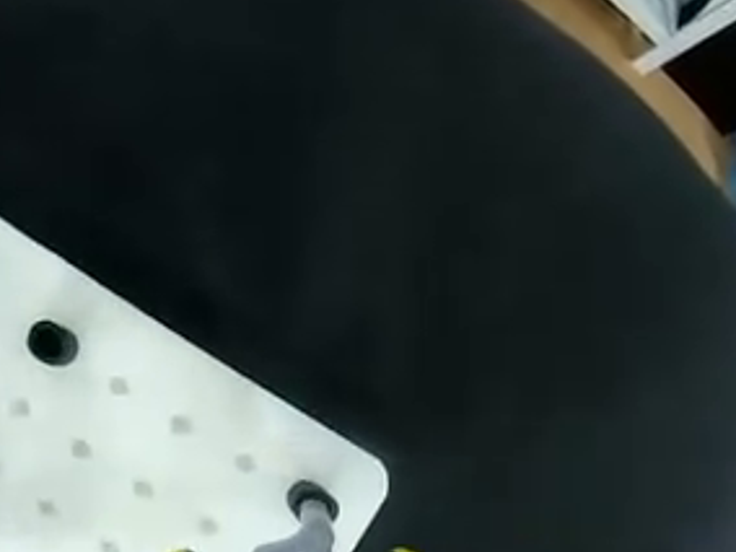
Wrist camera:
Which one is more in the foreground, the spot at 325,128 or the grey earbud at pixel 291,542? Reply in plain English. Between the spot at 325,128 and the grey earbud at pixel 291,542, the one that comes first in depth is the grey earbud at pixel 291,542.
Measure how far the spot at 40,444 and the grey earbud at pixel 291,542 are from each other. Reply in plain English. The spot at 40,444 and the grey earbud at pixel 291,542 are 7.1 centimetres apart.
In three-dimensional space, how far apart are the spot at 34,462 and the spot at 66,545? Reply in plain English. A string stretched from the spot at 34,462 to the spot at 66,545 would measure 2.4 centimetres.
More than 30 centimetres between the camera and the spot at 66,545? no
